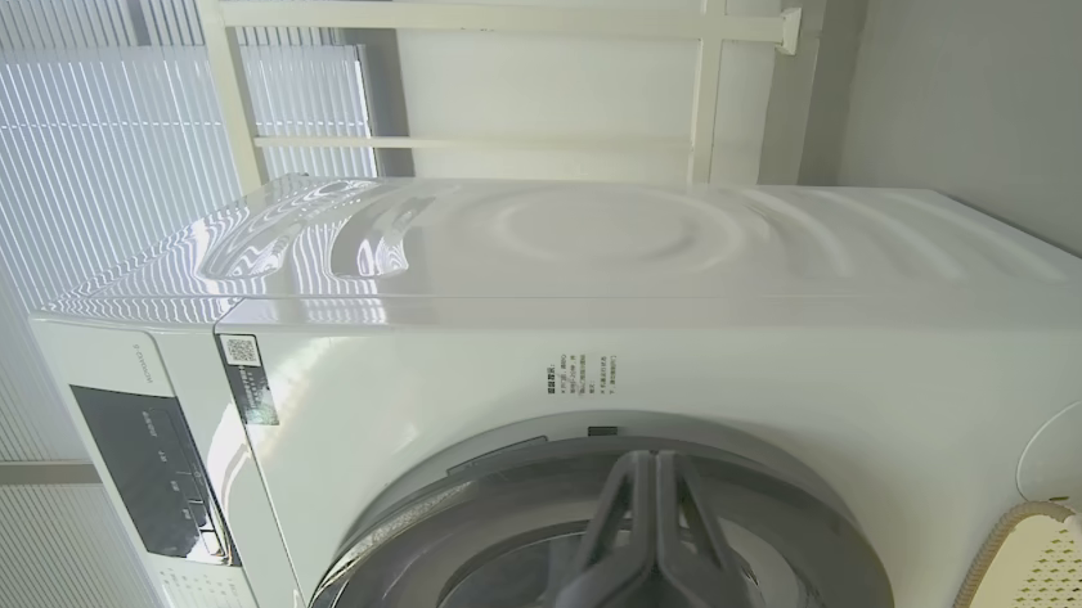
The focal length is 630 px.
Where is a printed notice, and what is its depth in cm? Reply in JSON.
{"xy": [583, 370], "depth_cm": 40.1}
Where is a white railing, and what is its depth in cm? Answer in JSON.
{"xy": [709, 26], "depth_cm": 99.0}
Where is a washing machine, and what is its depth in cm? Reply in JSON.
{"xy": [377, 364], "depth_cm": 39.0}
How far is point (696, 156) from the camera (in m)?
1.072
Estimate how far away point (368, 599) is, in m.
0.435
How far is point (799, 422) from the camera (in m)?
0.434
